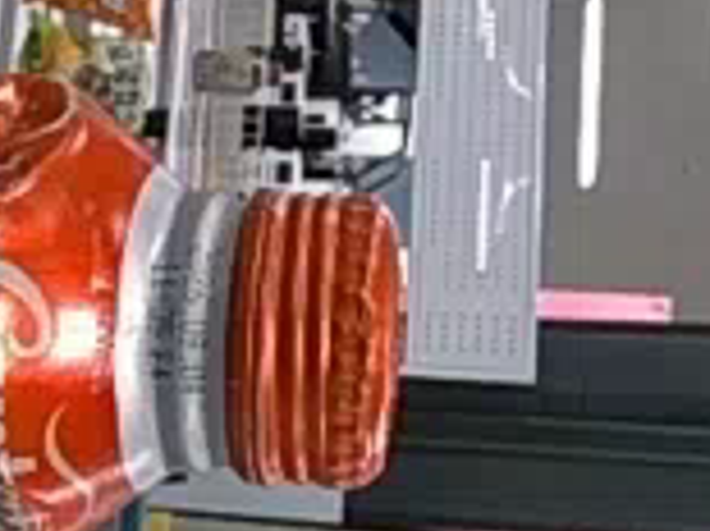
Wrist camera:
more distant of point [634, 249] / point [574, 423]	point [634, 249]
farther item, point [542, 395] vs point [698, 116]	point [698, 116]
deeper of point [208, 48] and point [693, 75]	point [693, 75]
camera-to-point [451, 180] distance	1.59 metres
